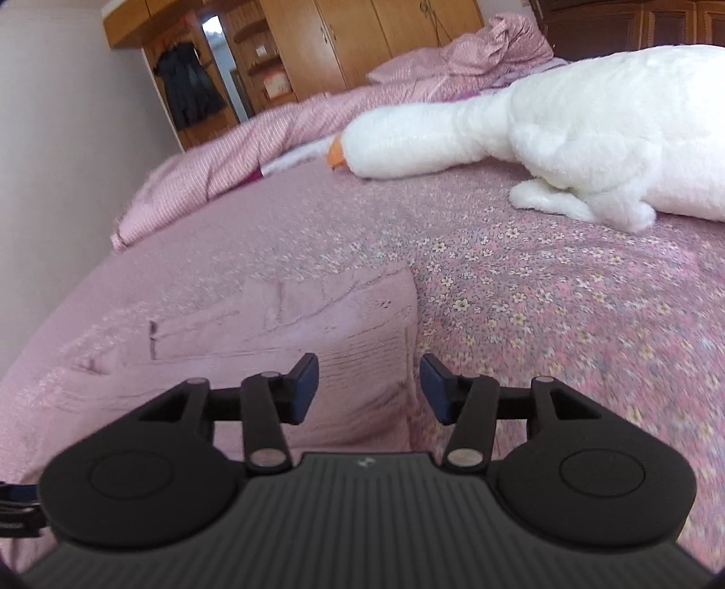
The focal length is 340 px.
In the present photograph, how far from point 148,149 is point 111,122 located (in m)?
0.529

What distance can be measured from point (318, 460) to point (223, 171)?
1.086 metres

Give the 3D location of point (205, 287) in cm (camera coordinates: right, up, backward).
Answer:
(-22.6, -0.9, -42.7)

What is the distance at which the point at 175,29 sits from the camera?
224.4cm

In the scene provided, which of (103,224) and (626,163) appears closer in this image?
(626,163)

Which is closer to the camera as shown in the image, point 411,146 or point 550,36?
point 411,146

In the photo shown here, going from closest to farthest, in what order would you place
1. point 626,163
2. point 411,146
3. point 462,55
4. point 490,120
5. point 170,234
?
1. point 626,163
2. point 490,120
3. point 411,146
4. point 170,234
5. point 462,55

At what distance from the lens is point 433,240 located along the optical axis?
32.2cm

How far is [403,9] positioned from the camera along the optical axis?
79.44 inches

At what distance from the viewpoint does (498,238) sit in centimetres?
29.7

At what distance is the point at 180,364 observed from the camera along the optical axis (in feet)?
0.965

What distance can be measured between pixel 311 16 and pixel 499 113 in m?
2.586

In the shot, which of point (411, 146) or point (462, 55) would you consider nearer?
point (411, 146)

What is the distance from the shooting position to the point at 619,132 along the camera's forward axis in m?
0.211

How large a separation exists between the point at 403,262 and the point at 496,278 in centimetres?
8.9

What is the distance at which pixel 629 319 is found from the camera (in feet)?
0.576

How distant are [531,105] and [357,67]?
248.7 cm

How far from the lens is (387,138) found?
18.85 inches

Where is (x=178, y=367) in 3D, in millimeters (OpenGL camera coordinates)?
(-189, -87, -290)

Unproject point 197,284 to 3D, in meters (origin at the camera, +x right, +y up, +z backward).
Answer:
(-0.249, -0.007, -0.445)

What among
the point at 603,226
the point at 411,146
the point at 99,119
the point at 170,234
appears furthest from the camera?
the point at 99,119

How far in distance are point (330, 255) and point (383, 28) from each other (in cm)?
262.2

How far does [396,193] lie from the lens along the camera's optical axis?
18.55 inches
